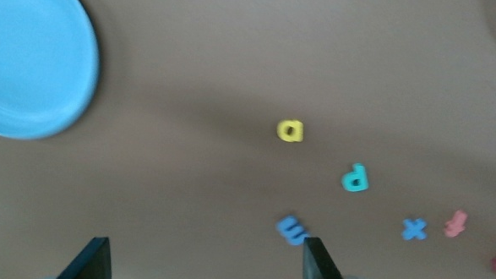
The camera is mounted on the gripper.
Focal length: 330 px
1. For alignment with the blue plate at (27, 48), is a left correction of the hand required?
yes
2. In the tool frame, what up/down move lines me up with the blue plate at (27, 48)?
up: 12.5 cm
